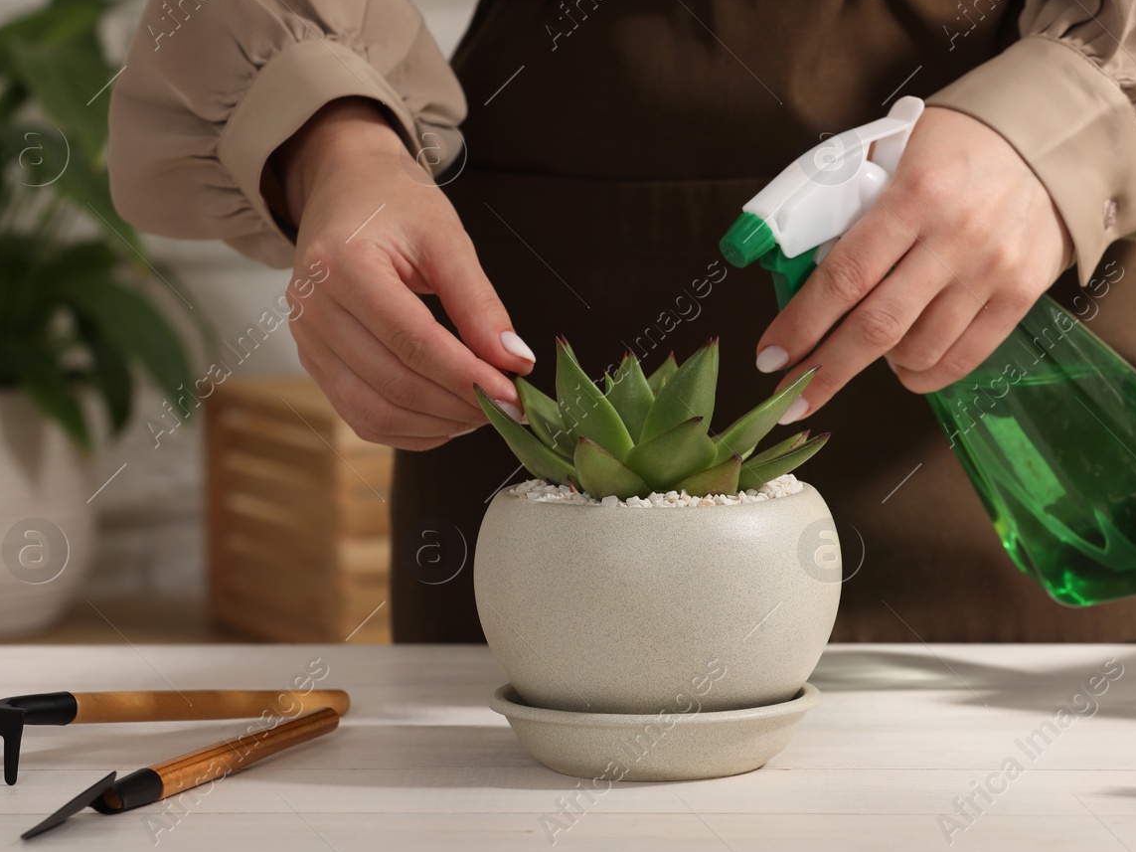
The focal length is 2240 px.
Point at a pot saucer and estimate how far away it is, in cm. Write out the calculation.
Pixel: (655, 739)
Edges: (518, 739), (791, 736)
Size in the image = sqrt((791 - 518)^2 + (739 - 736)^2) = 273 px
Real size ≈ 10.4 cm
Depth = focal length * real size / size in the image = 2240 * 10.4 / 273 = 85.3 cm
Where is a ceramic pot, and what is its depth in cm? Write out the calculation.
Pixel: (658, 600)
Edges: (480, 603), (839, 596)
Size in the image = sqrt((839 - 480)^2 + (603 - 596)^2) = 359 px
Real size ≈ 13.6 cm
Depth = focal length * real size / size in the image = 2240 * 13.6 / 359 = 84.9 cm
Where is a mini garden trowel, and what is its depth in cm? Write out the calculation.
Pixel: (189, 770)
Edges: (20, 837), (338, 716)
Size in the image = sqrt((338 - 20)^2 + (837 - 716)^2) = 340 px
Real size ≈ 12.9 cm
Depth = focal length * real size / size in the image = 2240 * 12.9 / 340 = 85.0 cm
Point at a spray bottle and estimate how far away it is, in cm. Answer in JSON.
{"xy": [1022, 403], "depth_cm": 104.2}
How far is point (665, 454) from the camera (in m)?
0.85
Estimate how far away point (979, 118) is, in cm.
98.0
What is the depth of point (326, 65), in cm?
105.5
